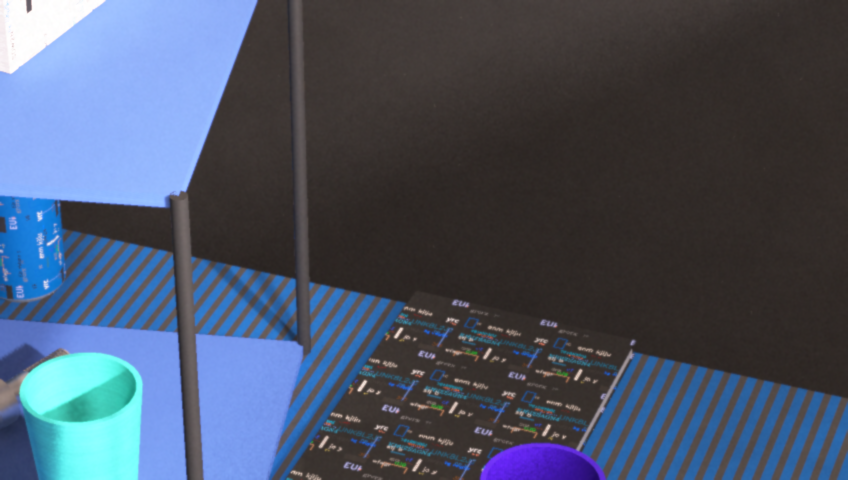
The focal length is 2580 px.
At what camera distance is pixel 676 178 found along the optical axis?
1910 millimetres

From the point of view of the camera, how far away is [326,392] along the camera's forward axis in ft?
5.176

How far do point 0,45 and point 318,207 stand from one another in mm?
791

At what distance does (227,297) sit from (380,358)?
0.129 metres

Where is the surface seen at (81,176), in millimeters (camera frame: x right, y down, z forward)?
(-159, -29, 1195)

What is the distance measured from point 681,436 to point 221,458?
275 mm

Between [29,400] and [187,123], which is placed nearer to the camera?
[187,123]

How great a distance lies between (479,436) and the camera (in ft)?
4.999

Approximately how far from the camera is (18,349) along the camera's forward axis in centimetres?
160.2

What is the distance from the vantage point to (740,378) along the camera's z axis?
159.1 cm

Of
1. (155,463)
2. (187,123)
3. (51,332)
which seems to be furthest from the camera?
(51,332)

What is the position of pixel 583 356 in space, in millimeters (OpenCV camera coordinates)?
(98, 72, 1590)

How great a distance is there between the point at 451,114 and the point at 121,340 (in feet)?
1.411

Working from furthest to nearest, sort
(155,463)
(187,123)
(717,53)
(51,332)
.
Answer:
(717,53) > (51,332) > (155,463) > (187,123)

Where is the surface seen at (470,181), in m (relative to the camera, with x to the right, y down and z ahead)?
(0.036, -0.045, 1.978)

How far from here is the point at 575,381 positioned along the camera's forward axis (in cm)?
156.9

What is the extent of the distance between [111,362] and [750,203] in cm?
63.7

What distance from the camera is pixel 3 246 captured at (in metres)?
1.628

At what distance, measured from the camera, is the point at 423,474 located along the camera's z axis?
149.4cm

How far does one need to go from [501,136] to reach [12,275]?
454 mm

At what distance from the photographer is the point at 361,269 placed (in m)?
2.061

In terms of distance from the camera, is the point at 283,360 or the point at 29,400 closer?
the point at 29,400

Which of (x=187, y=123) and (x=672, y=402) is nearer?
(x=187, y=123)
